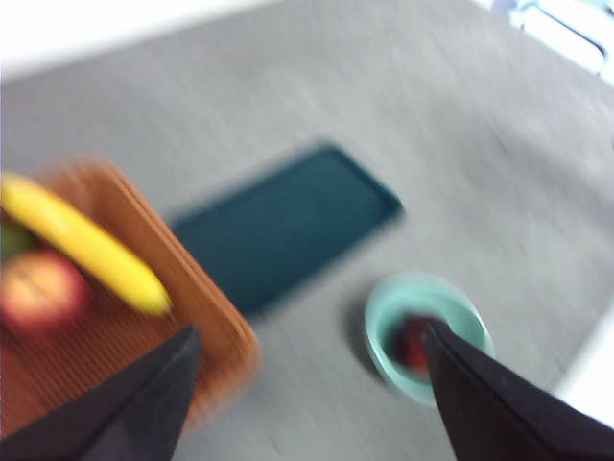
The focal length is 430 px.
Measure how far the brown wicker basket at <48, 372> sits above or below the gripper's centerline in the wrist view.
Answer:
180 millimeters down relative to the gripper axis.
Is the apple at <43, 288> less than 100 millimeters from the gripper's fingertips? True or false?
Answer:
False.
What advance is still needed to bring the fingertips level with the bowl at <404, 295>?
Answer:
Estimated 314 millimeters.
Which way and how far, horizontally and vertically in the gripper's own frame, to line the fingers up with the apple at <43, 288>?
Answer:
Shift 224 millimeters left and 99 millimeters down.
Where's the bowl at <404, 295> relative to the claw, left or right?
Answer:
Right, no doubt.
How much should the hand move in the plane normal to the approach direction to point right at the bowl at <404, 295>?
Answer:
You'd move 97 millimeters right and 160 millimeters down.
